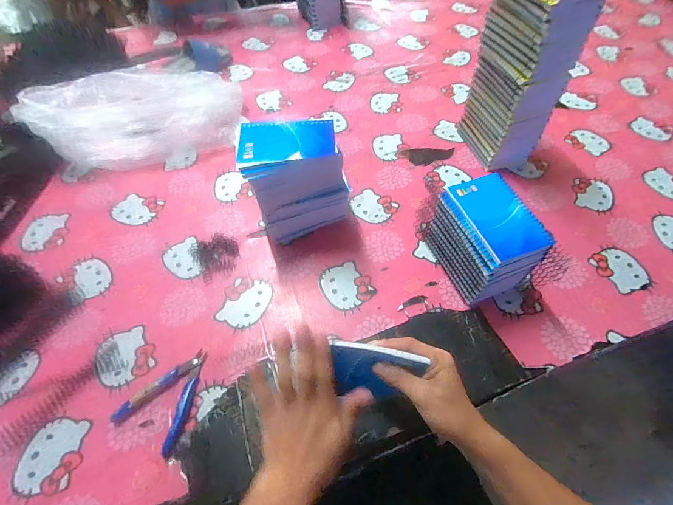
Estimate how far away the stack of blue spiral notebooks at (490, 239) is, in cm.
50.3
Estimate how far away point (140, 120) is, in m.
0.654
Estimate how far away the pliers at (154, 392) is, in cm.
43.9
